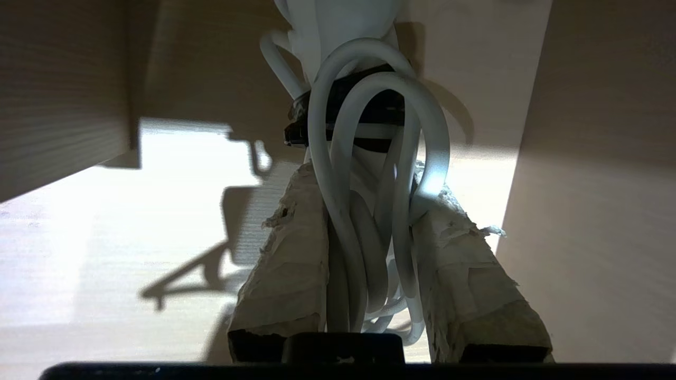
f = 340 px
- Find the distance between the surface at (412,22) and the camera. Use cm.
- Roughly 21.5 centimeters.
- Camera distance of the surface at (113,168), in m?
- 0.204 meters or so.
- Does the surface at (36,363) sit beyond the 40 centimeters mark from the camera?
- No
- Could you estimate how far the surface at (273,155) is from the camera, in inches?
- 8.8 inches from the camera.
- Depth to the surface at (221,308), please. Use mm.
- It's 237 millimeters away.
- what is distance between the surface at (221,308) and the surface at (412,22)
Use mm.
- Approximately 232 millimeters.
